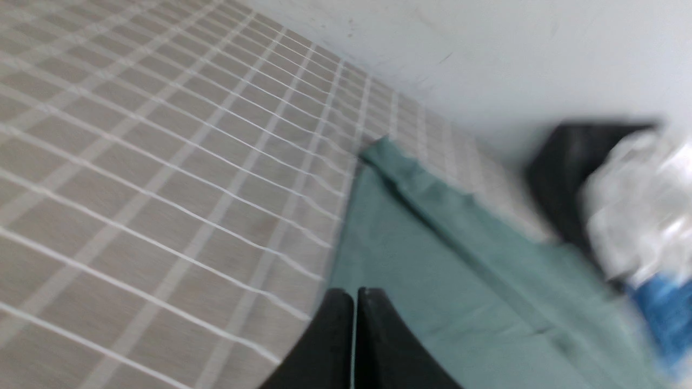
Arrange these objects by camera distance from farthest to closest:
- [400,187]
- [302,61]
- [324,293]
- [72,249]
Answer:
[302,61] → [400,187] → [324,293] → [72,249]

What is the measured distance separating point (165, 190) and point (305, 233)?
108mm

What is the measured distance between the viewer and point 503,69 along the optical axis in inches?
28.97

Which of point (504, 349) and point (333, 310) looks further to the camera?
point (504, 349)

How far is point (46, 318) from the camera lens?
228mm

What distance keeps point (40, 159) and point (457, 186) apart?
451 mm

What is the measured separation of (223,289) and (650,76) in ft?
2.304

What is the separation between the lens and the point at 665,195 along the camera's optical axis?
665mm

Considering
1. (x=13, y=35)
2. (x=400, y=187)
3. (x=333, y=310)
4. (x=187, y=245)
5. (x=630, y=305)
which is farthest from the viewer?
(x=630, y=305)

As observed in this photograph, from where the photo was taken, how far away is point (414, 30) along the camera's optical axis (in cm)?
71.9

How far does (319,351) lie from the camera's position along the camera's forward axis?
0.085 meters

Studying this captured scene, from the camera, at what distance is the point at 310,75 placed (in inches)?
24.10

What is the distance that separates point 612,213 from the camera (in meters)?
0.670

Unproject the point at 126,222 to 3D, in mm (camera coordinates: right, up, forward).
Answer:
(-134, -13, 296)

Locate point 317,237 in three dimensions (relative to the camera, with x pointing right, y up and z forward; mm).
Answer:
(-24, -30, 388)

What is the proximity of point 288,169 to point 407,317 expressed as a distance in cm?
16.4

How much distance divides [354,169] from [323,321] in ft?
1.343

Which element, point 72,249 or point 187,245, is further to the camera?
point 187,245

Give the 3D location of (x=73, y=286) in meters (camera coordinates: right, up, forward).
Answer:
(-0.138, -0.043, 0.247)

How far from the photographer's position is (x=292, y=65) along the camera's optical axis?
60.8cm

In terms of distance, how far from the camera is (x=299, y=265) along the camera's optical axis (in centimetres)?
35.4

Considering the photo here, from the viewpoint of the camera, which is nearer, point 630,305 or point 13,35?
point 13,35

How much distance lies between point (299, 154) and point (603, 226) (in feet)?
1.497
